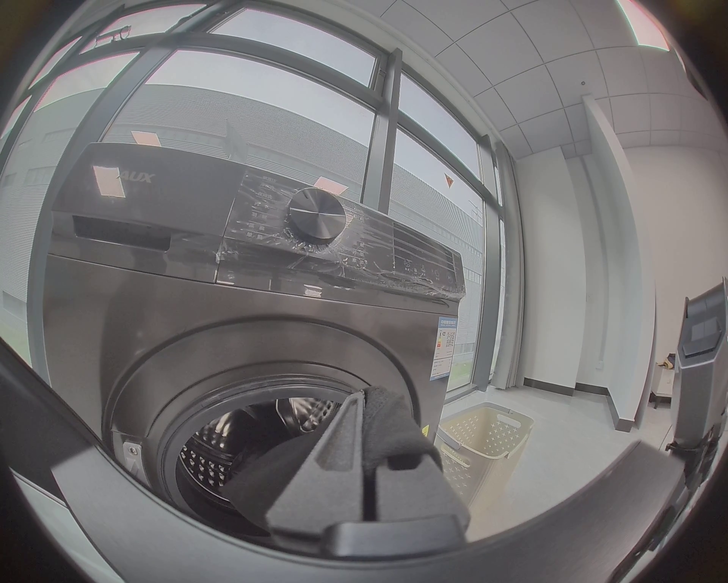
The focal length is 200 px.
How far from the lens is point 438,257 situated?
309mm

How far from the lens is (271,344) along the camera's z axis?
18.1cm

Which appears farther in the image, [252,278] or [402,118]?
[402,118]

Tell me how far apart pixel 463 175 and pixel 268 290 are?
2.042 metres

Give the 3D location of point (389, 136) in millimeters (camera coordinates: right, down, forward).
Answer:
(154, -894, 961)

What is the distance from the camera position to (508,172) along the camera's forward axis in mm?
1830

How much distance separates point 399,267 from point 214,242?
204mm

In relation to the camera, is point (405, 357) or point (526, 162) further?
point (526, 162)

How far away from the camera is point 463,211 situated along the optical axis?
158.6 cm

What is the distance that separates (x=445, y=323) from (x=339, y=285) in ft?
0.692

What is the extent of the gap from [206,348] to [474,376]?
6.823 ft

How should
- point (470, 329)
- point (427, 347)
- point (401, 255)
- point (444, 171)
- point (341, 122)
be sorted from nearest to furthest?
point (401, 255) < point (427, 347) < point (341, 122) < point (444, 171) < point (470, 329)

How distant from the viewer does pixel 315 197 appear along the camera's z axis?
18.4 cm

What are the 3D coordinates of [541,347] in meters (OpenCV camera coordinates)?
(1.861, 0.591, 1.577)

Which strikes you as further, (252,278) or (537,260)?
(537,260)

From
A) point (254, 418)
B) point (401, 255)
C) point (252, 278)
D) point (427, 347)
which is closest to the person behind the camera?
point (252, 278)

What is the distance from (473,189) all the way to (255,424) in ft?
7.809

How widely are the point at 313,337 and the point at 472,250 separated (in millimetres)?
1845

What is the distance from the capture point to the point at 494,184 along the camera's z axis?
1.824 m

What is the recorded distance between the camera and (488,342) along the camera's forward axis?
1.637 meters

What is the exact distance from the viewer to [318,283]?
7.70 inches

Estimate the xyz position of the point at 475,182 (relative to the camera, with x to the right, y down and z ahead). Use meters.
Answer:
(1.122, -1.084, 1.654)

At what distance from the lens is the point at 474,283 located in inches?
65.99
